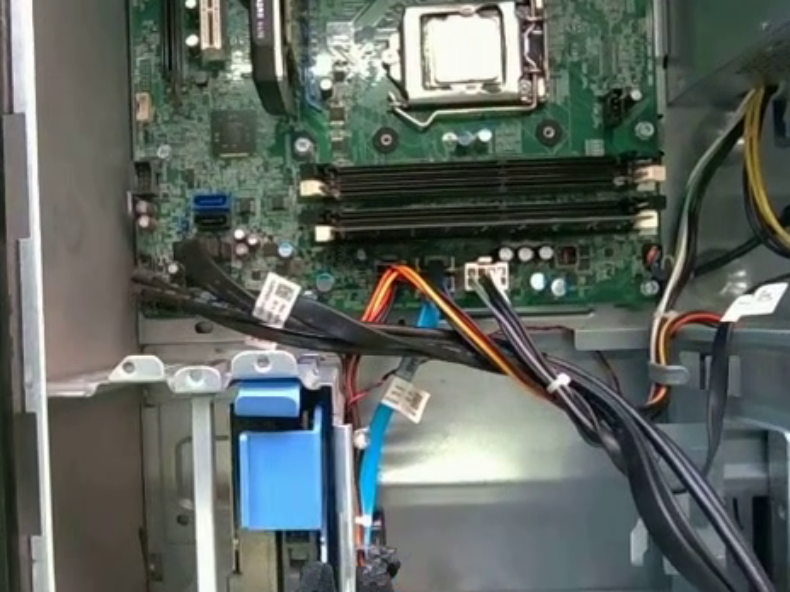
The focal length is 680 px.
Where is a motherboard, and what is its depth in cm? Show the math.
Position in the image: (370, 91)
Endpoints: (135, 112), (658, 112)
Size in the image = 658 − 135 = 523 px
True size ≈ 24.2 cm
Distance from the camera = focal length × true size ÷ size in the image = 680 × 24.2 ÷ 523 = 31.5 cm
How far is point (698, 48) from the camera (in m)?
0.288
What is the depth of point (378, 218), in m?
0.306
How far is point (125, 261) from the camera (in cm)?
30.6
